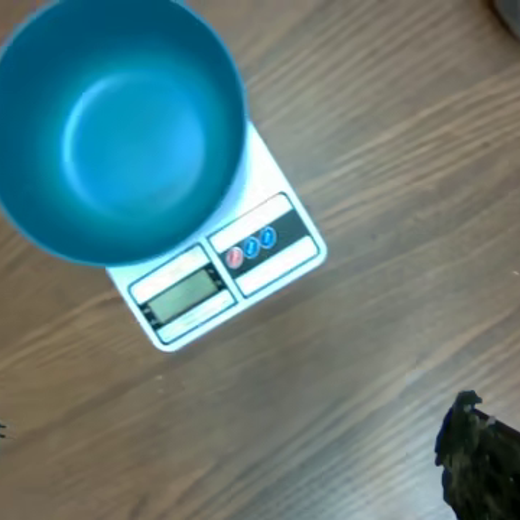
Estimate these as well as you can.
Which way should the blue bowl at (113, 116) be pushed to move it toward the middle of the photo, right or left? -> right
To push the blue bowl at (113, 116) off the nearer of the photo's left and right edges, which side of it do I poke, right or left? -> right
